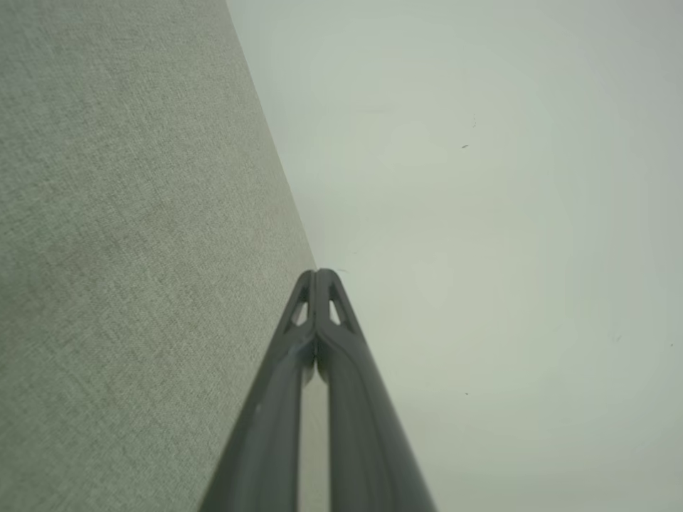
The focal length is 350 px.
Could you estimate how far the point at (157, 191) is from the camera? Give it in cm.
Depth: 18.7 cm.
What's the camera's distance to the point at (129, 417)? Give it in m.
The depth is 0.142 m.
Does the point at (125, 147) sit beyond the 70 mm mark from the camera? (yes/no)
Yes
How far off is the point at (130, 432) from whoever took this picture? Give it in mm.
About 142 mm from the camera.
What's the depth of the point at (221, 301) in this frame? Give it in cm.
Depth: 22.5 cm.
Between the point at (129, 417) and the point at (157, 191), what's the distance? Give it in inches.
Around 4.7 in, point to point.
